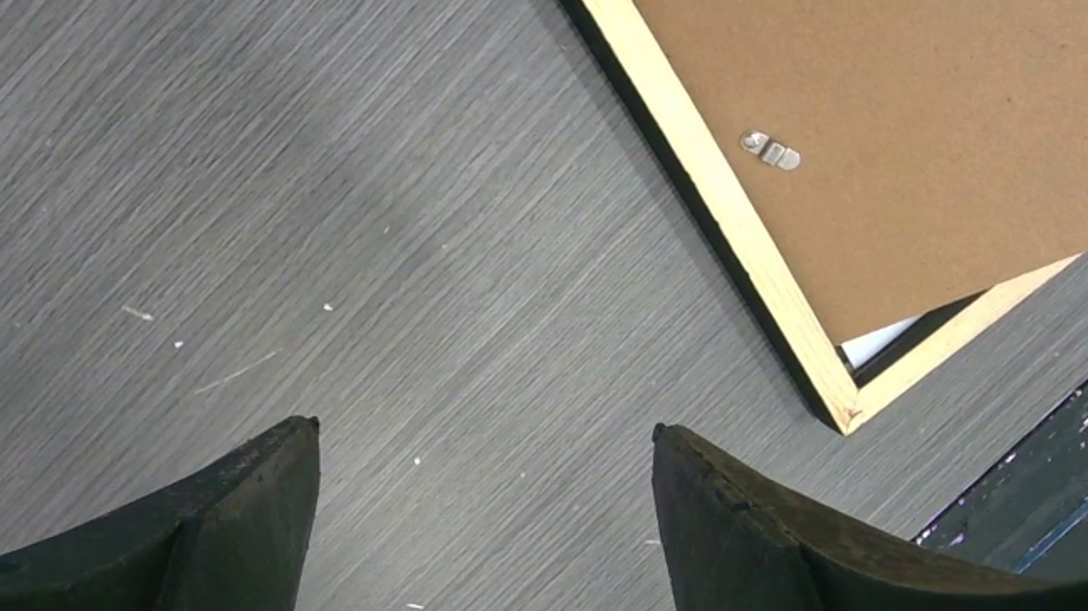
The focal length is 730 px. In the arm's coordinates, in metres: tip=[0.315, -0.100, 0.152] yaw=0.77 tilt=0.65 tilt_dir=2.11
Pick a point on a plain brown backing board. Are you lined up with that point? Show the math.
Plain brown backing board: pixel (972, 74)
Where the gripper would land if it went straight down: (426, 306)
Offset right in the image ≈ 0.169 m
Offset up in the image ≈ 0.081 m
Image right, in the arm's axes = (cos(yaw), sin(yaw)) = (cos(0.77), sin(0.77)) = (0.718, 0.696)
Image up, in the arm's axes = (-sin(yaw), cos(yaw)) = (-0.696, 0.718)
Move = offset right × image right + offset up × image up = 0.169 × (0.718, 0.696) + 0.081 × (-0.696, 0.718) = (0.065, 0.176) m
Target = tip + move = (0.315, -0.100) + (0.065, 0.176) = (0.380, 0.076) m
Length of the move = √(0.065² + 0.176²) = 0.188 m
Lined up (within 0.02 m)? 0.188 ≥ 0.02, so no
